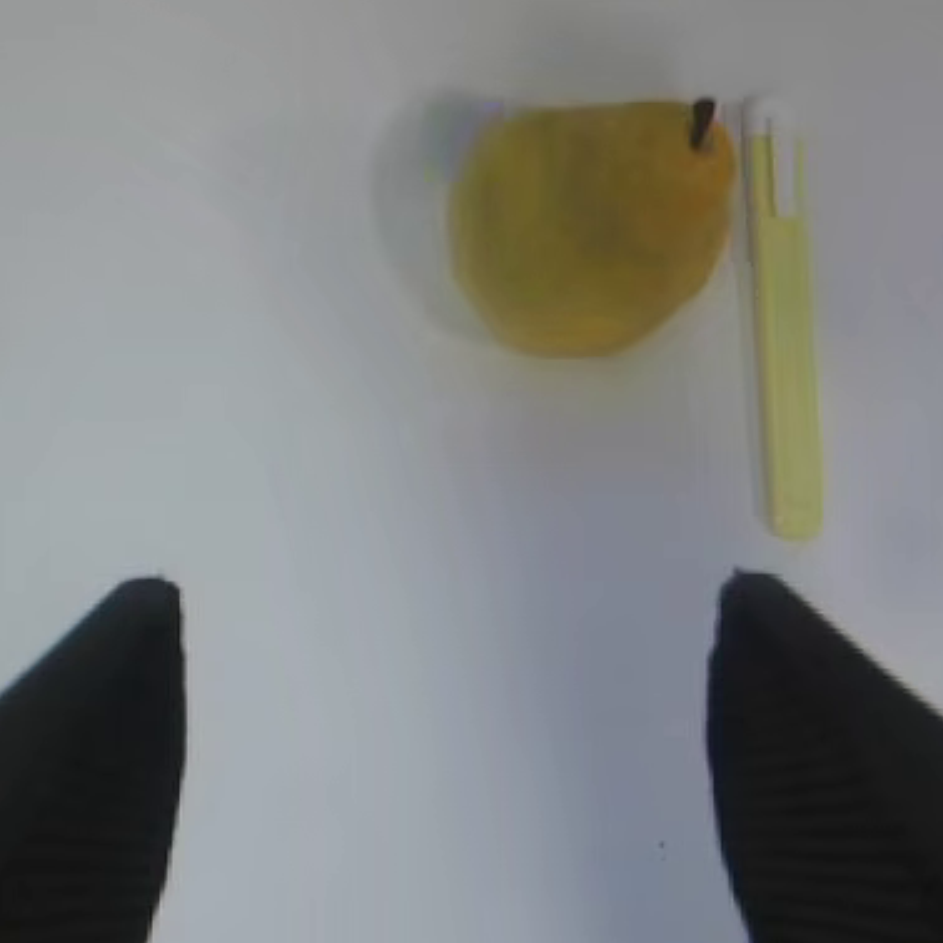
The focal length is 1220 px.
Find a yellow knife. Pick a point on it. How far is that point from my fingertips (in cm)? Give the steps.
Where the fingertips would meet: pixel (449, 664), depth ≈ 12.0 cm
Yellow knife: pixel (779, 318), depth ≈ 35.9 cm
Forward = object depth − fingertip depth = 35.9 − 12.0 = 23.9 cm
Right of the fingertips ≈ 10.1 cm
Down from the fingertips ≈ -3.8 cm
Straight-line distance = √(forward² + right² + down²) = √(23.9² + 10.1² + (-3.8)²) = 26.2 cm
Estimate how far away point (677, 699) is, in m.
0.351
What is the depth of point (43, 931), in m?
0.082
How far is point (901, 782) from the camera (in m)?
0.082
